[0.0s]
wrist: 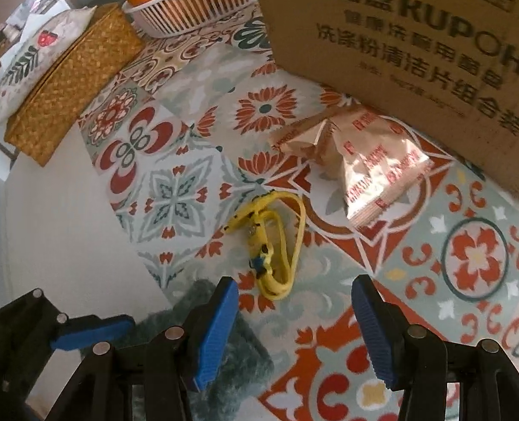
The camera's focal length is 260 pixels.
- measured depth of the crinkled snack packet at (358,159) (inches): 5.0
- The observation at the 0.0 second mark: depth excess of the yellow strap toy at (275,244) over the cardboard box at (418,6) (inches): 2.6
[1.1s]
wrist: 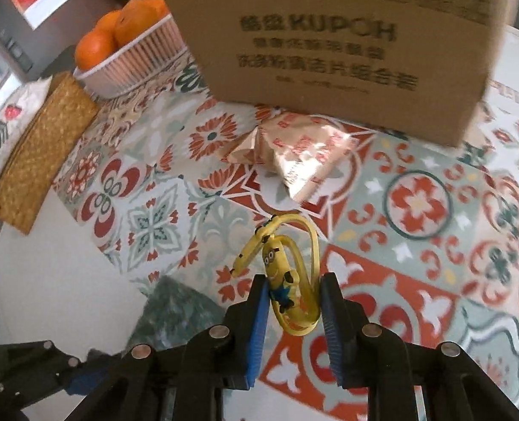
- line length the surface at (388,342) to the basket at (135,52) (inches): 16.1
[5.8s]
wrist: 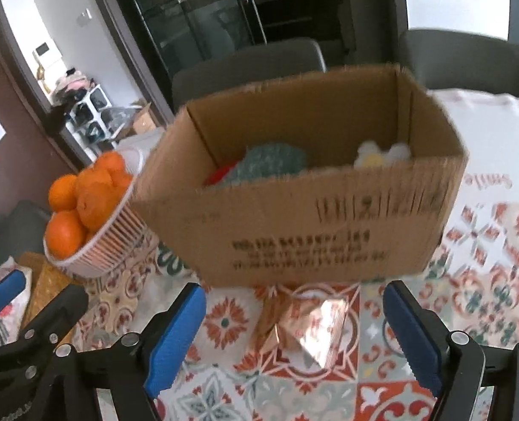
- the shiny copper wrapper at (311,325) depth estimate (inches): 8.1
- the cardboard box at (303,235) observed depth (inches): 7.1
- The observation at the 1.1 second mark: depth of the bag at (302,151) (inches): 6.7
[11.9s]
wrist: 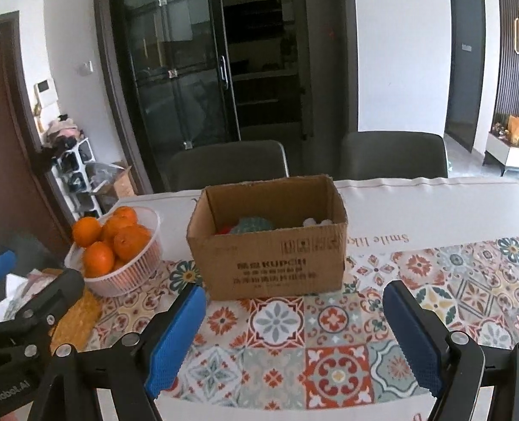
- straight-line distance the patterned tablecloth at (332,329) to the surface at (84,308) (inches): 18.6
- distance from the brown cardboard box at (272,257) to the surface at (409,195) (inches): 18.6
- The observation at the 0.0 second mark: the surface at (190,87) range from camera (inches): 9.5
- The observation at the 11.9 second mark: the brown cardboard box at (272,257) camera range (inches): 15.0
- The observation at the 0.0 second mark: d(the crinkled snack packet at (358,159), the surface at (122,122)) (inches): 10.2
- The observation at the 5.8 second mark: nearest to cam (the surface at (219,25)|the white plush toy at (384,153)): white plush toy at (384,153)
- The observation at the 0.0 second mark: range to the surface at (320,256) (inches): 5.8
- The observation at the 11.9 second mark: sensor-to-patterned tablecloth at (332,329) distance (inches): 14.6
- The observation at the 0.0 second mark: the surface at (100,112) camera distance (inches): 11.5
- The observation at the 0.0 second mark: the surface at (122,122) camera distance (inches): 10.2
